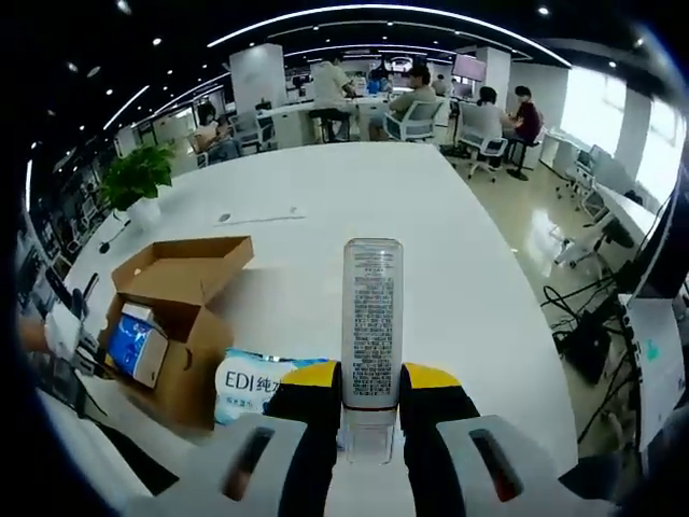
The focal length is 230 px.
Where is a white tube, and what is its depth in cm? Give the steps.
Location: (371, 288)
Edge pixels: (342, 350), (401, 351)
Apparent span = sqrt((401 - 342)^2 + (351 - 350)^2) = 59 px
True span ≈ 2.6 cm
Depth = focal length * true span / apparent span = 230 * 2.6 / 59 = 10.1 cm
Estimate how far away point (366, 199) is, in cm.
55.5
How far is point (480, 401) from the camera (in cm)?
22.2
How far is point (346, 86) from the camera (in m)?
1.957
